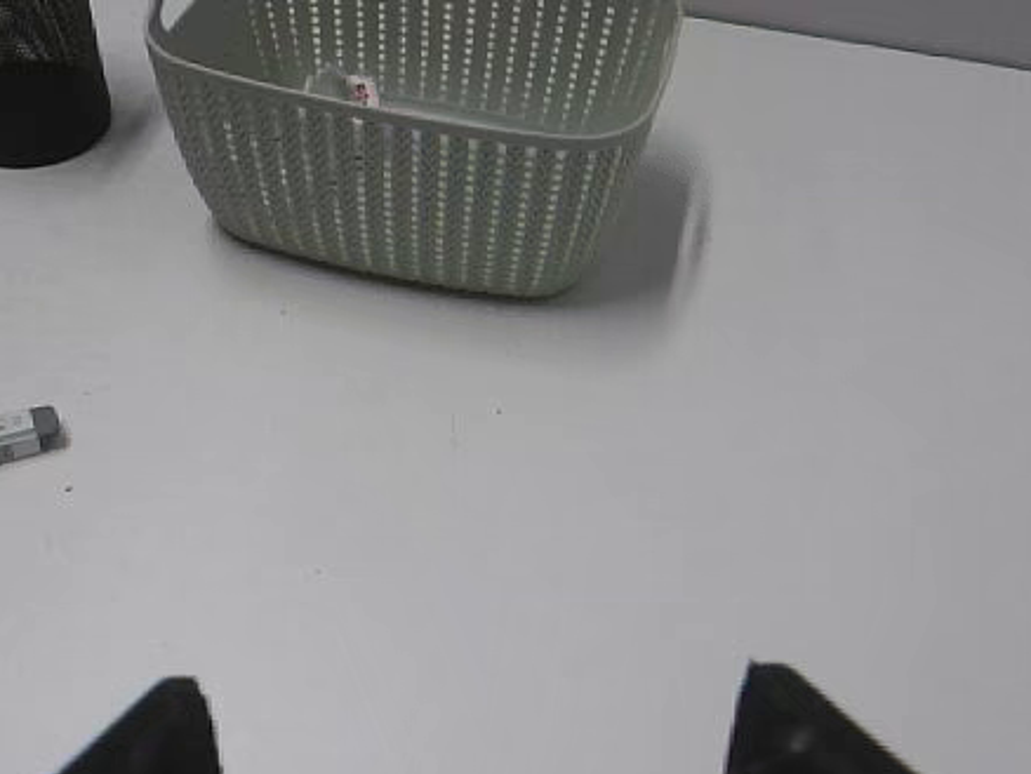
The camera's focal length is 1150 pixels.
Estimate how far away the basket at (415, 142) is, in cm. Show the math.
Real span ≈ 18.8 cm
Opposite edges: (180, 150), (641, 150)
Span in the image = 641 - 180 = 461 px
Distance from the camera = focal length × real span / span in the image = 1150 × 18.8 / 461 = 46.9 cm
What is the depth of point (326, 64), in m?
0.570
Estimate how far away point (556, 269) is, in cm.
49.0
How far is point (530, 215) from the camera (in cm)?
46.1
